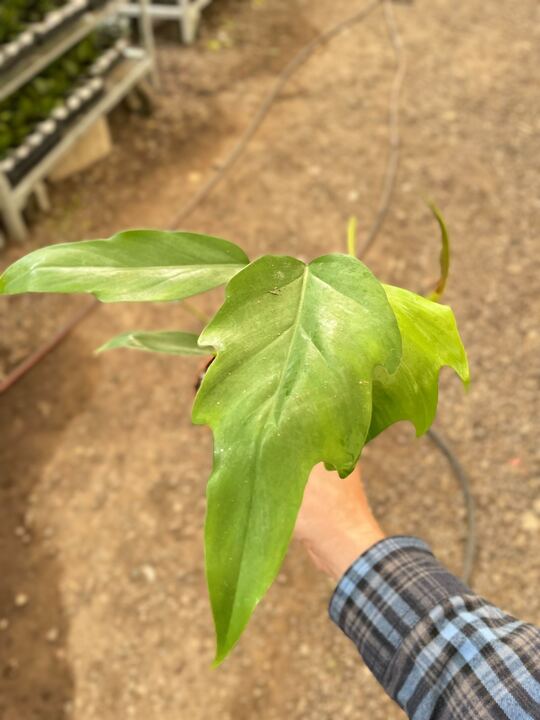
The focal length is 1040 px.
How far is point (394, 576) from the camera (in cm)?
86.0
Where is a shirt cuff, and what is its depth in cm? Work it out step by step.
Location: (389, 597)
Endpoints: (354, 642), (428, 547)
Apparent size = √((428 − 354)² + (642 − 547)²) = 120 px
True size ≈ 9.9 cm
Depth = focal length × true size ÷ apparent size = 1040 × 9.9 ÷ 120 = 85.8 cm
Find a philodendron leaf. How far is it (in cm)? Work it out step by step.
Location: (283, 410)
Endpoints: (217, 659), (328, 257)
Apparent size = √((328 − 217)² + (659 − 257)²) = 417 px
True size ≈ 26.0 cm
Depth = focal length × true size ÷ apparent size = 1040 × 26.0 ÷ 417 = 64.8 cm
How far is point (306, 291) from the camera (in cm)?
69.4
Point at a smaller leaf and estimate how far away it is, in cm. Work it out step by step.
Location: (416, 363)
Endpoints: (370, 439), (432, 303)
Apparent size = √((432 − 370)² + (439 − 303)²) = 149 px
True size ≈ 10.3 cm
Depth = focal length × true size ÷ apparent size = 1040 × 10.3 ÷ 149 = 71.9 cm
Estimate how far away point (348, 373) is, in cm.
64.8
